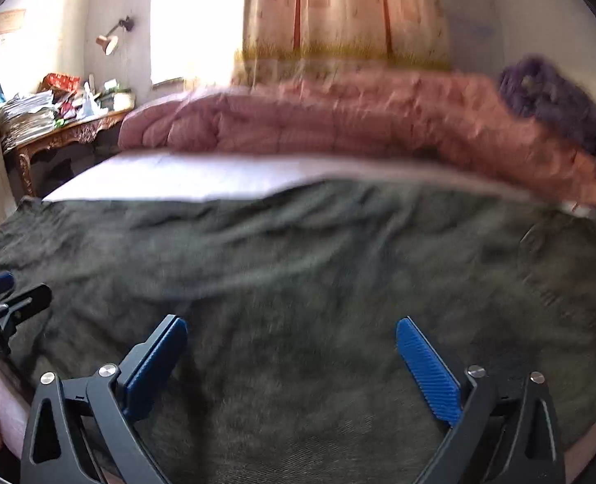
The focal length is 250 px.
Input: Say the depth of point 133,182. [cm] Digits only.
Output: 41.3
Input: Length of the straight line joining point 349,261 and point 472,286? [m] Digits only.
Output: 0.084
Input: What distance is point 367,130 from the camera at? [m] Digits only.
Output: 0.472
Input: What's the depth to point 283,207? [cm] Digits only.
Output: 21.6
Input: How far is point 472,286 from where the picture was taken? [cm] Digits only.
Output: 12.9
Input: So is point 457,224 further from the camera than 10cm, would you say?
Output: Yes
